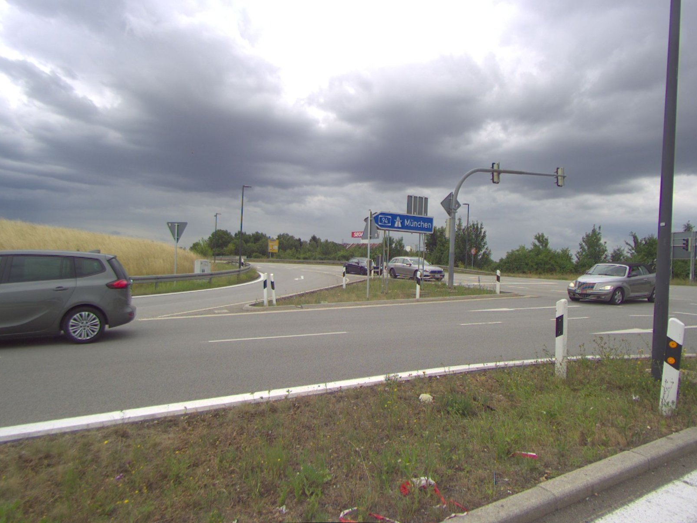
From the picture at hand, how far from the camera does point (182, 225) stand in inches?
848

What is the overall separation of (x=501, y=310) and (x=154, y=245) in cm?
2836

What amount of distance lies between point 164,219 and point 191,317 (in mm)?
12710

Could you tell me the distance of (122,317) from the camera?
7.77 metres

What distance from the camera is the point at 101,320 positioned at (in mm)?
7711

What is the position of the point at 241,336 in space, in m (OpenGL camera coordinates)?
(-2.07, -1.38, -8.21)

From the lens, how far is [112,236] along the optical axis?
1314 inches

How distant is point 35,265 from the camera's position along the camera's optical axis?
7495 millimetres

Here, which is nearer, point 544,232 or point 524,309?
point 524,309

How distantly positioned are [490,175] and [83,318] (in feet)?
65.8

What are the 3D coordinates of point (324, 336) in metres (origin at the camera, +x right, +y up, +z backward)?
(-0.47, -1.40, -8.34)

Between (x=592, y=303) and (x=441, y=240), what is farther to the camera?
(x=441, y=240)

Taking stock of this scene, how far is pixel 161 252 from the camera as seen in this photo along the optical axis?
28887mm

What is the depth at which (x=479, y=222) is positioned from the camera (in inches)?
2030

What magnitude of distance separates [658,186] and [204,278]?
21.1m

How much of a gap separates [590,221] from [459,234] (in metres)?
13.6

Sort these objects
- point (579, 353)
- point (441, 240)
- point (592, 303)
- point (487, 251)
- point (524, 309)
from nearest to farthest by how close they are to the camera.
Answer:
1. point (579, 353)
2. point (524, 309)
3. point (592, 303)
4. point (487, 251)
5. point (441, 240)

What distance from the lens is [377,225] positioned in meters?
19.1

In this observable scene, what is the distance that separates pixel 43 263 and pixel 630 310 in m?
14.9

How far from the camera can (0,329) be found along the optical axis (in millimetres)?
6928

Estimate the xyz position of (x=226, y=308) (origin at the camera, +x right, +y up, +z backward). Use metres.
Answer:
(-3.55, -1.31, -12.34)

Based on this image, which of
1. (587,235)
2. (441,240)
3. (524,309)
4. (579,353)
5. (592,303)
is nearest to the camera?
(579,353)

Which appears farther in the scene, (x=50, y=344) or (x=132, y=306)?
(x=132, y=306)
